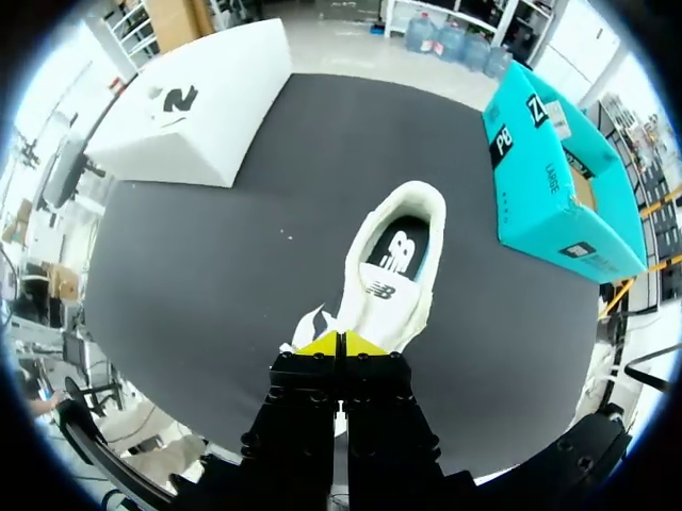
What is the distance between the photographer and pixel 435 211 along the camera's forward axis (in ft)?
0.588

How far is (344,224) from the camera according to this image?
0.284 m

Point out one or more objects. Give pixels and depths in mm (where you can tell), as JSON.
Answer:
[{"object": "teal box", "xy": [544, 160]}, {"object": "tongue", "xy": [371, 293]}, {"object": "white shoebox", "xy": [192, 106], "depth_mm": 166}, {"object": "insole", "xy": [402, 252], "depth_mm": 233}]

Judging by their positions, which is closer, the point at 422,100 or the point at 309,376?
the point at 309,376

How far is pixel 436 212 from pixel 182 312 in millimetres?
344

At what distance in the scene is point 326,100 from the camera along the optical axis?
1.110ft

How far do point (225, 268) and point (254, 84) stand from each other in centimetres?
27.9

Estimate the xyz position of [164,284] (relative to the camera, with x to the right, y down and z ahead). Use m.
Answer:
(-0.277, 0.052, 0.268)

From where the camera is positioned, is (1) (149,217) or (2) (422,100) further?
(2) (422,100)

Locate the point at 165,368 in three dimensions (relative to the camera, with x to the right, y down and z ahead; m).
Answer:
(-0.280, 0.186, 0.237)

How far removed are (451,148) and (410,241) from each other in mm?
208

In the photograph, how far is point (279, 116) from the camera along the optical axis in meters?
0.331

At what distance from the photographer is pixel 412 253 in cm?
22.7

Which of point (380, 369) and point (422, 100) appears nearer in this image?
point (380, 369)

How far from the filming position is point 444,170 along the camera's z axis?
0.993 feet

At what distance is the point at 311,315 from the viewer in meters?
0.250

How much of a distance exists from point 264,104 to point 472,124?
15.03 inches

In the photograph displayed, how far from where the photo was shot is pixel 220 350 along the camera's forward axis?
248 mm
